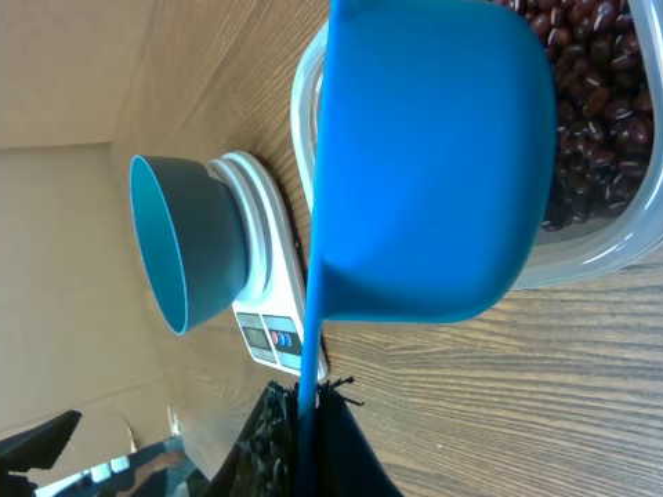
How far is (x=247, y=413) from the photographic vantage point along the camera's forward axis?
2.026ft

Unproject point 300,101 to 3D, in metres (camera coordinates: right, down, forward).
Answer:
(-0.015, -0.070, 0.212)

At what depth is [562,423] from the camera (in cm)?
21.8

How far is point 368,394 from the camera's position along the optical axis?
1.163ft

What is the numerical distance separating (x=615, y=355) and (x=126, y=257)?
111.3cm

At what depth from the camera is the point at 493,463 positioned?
0.260m

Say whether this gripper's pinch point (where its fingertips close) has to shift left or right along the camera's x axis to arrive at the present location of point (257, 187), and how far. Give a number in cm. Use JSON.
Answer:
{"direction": "left", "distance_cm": 6.0}

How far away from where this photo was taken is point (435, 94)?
0.085 m

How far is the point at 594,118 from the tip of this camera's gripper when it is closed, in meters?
0.121

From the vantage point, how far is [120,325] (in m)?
1.095

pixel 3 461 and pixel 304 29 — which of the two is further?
pixel 3 461

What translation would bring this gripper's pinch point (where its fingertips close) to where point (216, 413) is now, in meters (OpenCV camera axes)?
(-0.195, 0.250, 0.669)

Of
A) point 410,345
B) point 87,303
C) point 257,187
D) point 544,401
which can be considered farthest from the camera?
point 87,303

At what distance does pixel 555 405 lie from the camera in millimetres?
218

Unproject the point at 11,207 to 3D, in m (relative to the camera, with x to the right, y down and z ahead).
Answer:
(-0.698, -0.089, 0.942)

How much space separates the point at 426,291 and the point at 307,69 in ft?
0.481

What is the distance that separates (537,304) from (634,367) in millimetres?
45

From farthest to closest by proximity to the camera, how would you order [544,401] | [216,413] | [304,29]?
[216,413], [304,29], [544,401]

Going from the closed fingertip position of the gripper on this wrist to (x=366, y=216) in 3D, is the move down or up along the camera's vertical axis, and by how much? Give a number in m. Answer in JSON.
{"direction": "up", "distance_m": 0.040}

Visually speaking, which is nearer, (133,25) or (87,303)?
(133,25)

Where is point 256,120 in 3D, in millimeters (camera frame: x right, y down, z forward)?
(-69, -117, 408)

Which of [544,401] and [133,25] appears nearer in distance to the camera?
[544,401]

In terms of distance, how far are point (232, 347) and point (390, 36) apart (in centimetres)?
57.0

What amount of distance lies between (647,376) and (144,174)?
1.333 ft

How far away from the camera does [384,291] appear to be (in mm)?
87

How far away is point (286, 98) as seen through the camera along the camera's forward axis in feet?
1.171

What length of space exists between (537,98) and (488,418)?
216mm
